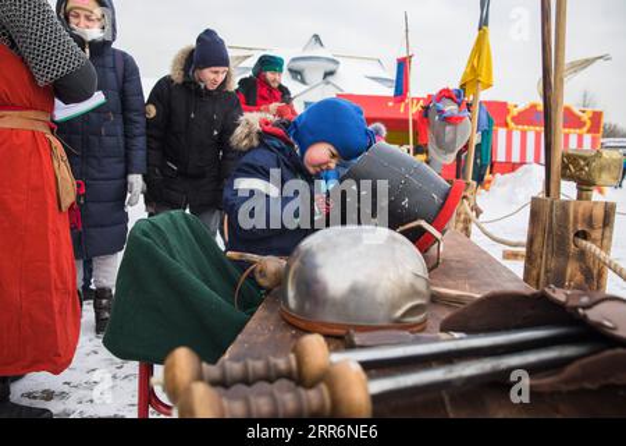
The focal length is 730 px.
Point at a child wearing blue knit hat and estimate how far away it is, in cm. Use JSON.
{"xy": [285, 170], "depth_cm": 249.6}
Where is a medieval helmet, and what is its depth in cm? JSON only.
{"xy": [358, 283], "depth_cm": 154.6}
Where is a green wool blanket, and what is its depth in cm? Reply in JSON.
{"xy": [175, 293], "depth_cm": 184.3}
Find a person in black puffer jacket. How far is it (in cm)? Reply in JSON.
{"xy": [192, 133], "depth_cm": 349.9}
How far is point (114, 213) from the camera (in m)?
3.19
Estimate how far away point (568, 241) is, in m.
2.17
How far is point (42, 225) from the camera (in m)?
2.39
